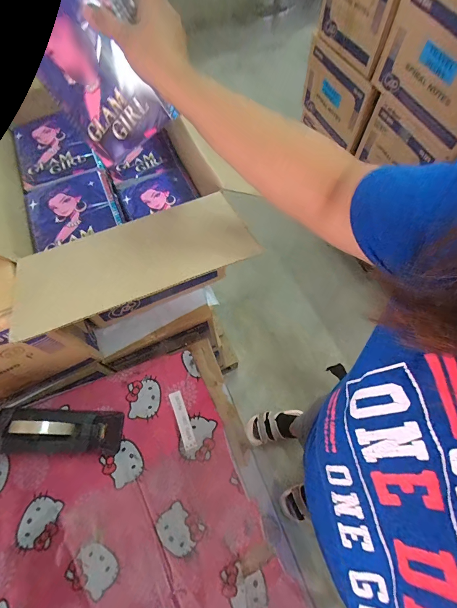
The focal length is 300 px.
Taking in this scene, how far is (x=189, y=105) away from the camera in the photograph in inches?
13.79

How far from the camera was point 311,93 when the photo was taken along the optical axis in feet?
4.214

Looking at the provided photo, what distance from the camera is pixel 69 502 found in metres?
0.574

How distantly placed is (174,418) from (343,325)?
1.015 meters

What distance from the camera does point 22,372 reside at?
55.2cm

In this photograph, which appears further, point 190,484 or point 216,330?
point 216,330

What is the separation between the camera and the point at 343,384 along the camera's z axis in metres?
0.278

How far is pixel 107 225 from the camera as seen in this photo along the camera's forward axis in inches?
21.98

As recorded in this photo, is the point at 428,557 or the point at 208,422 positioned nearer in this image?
the point at 428,557

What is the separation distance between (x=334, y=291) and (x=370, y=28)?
36.01 inches

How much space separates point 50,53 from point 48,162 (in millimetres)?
270

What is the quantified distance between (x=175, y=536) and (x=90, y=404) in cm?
30.0

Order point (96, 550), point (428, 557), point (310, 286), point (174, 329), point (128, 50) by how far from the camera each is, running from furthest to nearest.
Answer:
point (310, 286) > point (174, 329) > point (96, 550) > point (128, 50) > point (428, 557)

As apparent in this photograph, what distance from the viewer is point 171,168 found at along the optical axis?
26.74 inches

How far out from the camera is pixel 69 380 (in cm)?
69.7

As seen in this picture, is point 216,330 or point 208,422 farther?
point 216,330

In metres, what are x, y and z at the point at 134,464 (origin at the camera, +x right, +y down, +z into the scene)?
(-0.184, 0.314, 0.593)

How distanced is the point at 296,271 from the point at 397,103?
704 mm

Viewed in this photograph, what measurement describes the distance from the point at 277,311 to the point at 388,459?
1235 mm

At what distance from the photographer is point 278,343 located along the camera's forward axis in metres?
1.432

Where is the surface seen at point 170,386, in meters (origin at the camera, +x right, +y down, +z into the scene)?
(-0.124, 0.178, 0.653)

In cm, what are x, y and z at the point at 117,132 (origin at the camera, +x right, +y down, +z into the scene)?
(-15.8, -24.5, 43.2)

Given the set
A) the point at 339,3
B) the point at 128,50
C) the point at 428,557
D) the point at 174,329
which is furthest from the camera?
the point at 339,3
